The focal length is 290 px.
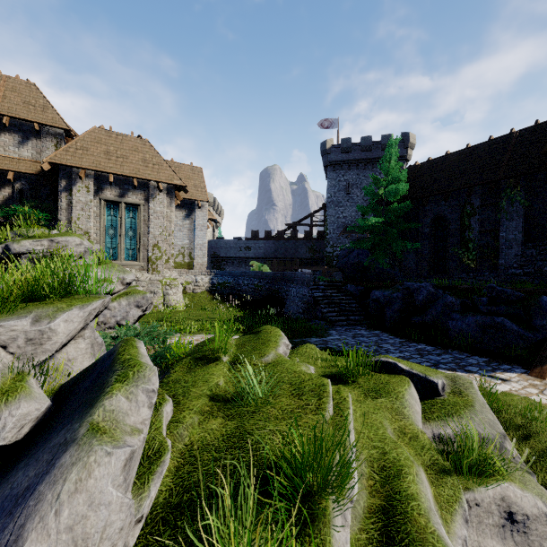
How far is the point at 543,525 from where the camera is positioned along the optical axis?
3596mm

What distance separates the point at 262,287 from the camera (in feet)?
62.8

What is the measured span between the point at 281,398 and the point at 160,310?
13960 millimetres

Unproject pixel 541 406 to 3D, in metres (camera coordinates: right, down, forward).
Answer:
(5.01, 2.50, 5.29)

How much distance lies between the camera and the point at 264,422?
3588mm

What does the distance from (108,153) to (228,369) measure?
1708 cm

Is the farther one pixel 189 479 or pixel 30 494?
pixel 189 479

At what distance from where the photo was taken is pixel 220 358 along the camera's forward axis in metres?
5.36

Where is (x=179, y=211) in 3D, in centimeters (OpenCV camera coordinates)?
(-700, -464, 2159)

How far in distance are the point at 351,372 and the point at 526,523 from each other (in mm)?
2939

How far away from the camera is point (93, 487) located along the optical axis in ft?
6.78

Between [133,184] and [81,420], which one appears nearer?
[81,420]

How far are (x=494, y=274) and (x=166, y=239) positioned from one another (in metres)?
19.4

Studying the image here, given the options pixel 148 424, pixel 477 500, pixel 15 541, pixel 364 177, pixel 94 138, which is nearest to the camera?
pixel 15 541

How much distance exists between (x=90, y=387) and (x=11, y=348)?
1.41 meters

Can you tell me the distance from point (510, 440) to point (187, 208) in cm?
2150

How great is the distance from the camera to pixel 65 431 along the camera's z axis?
2.63 meters

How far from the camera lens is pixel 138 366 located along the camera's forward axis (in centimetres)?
307

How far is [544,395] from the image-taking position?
20.3 feet

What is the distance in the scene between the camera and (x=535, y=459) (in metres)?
4.70

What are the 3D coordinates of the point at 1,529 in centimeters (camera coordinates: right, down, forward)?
(-193, 182, 201)

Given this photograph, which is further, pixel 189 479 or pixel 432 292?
pixel 432 292

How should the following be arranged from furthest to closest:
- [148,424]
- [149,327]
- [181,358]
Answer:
[149,327], [181,358], [148,424]
